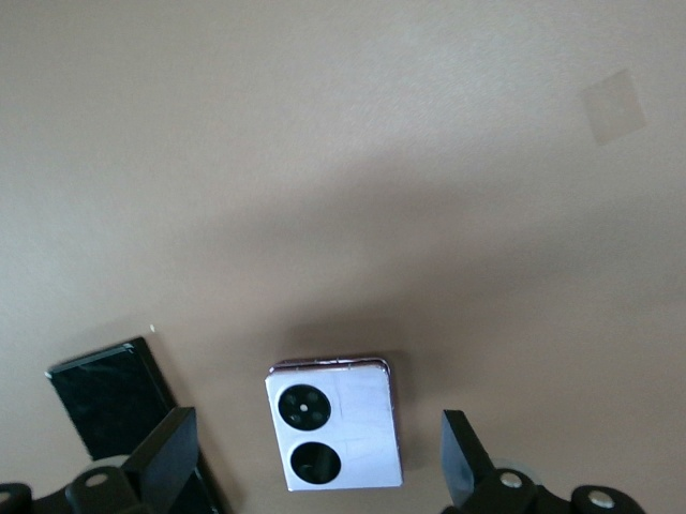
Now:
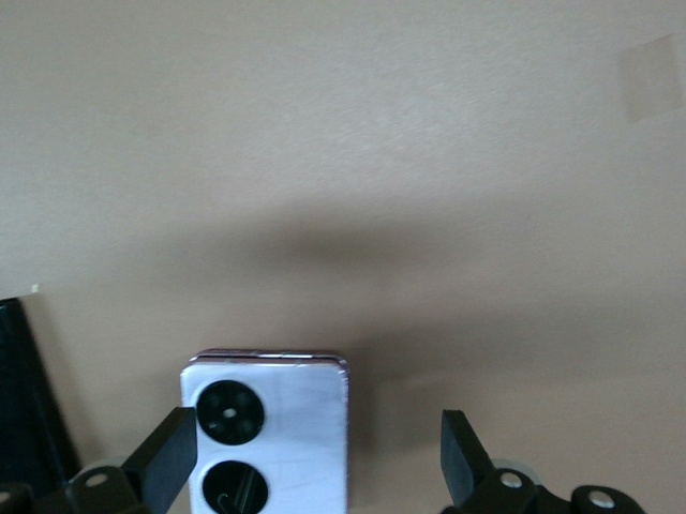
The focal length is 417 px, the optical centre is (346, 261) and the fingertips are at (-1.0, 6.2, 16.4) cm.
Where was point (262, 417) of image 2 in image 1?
[329, 408]
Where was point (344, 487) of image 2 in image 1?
[397, 456]
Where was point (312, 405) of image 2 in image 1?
[365, 397]
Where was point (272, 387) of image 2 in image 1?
[333, 386]
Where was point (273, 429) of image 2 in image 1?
[338, 417]
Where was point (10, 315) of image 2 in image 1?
[140, 350]
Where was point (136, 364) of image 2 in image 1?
[232, 377]
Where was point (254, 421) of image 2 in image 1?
[323, 412]
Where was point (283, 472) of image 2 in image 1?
[349, 448]
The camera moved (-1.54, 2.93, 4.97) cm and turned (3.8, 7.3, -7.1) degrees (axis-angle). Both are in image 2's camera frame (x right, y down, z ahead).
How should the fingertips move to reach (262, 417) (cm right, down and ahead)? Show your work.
In image 1: (329, 408)
Lens distortion: small
Corrected for the turn = (329, 408) rotated by (-3.8, -7.3, 7.1) degrees = (253, 436)
Shift in y = 436 - 417 = 19 px
Pixels from centre = 436 - 261 = 175 px
Depth = (focal length * move down - pixels from centre * move ahead) / shift = (417 * 2.93 - 175 * 4.97) / 19 = (1221.81 - 869.75) / 19 = 352.06 / 19 = 18.5 cm
Right of the camera = (x - centre x) * depth / focal length = (262 - 346) * 18.5 / 417 = -3.7 cm
Down from the camera = (y - centre y) * depth / focal length = (417 - 261) * 18.5 / 417 = 6.9 cm
Offset = (right, down, depth) - fingertips = (-3.7, 6.9, 18.5) - (-1.0, 6.2, 16.4) = (-2.7, 0.7, 2.1) cm
Between the fingers? no
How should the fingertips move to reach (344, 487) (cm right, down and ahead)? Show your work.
In image 1: (397, 456)
Lens distortion: small
Corrected for the turn = (397, 456) rotated by (-3.8, -7.3, 7.1) degrees = (318, 492)
Shift in x = 318 - 344 = -26 px
Pixels from centre = 318 - 346 = -28 px
Depth = (focal length * move right - pixels from centre * move ahead) / shift = (417 * (-1.54) - (-28) * 4.97) / (-26) = (-642.18 - (-139.16)) / (-26) = -503.02 / (-26) = 19.3 cm
Right of the camera = (x - centre x) * depth / focal length = (344 - 346) * 19.3 / 417 = -0.1 cm
Down from the camera = (y - centre y) * depth / focal length = (487 - 261) * 19.3 / 417 = 10.5 cm
Offset = (right, down, depth) - fingertips = (-0.1, 10.5, 19.3) - (-1.0, 6.2, 16.4) = (0.9, 4.3, 2.9) cm
Between the fingers? no
